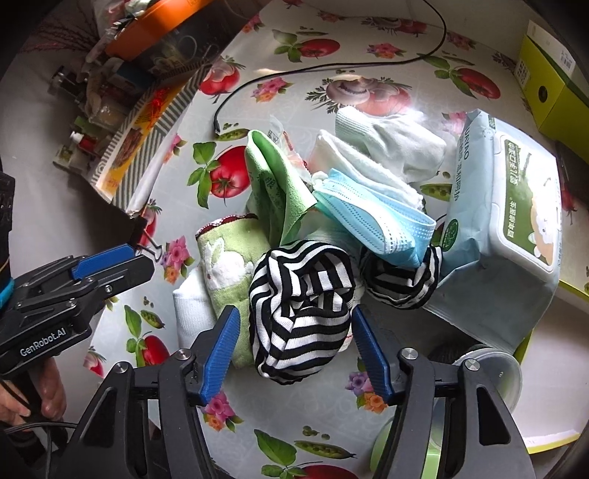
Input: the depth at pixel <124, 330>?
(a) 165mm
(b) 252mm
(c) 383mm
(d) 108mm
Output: b
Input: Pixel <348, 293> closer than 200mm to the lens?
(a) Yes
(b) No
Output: a
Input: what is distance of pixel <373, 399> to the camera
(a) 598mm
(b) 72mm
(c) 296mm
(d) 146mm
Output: d
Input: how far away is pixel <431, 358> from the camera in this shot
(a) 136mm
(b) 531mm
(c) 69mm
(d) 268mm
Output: a
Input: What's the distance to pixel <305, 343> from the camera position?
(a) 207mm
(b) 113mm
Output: b
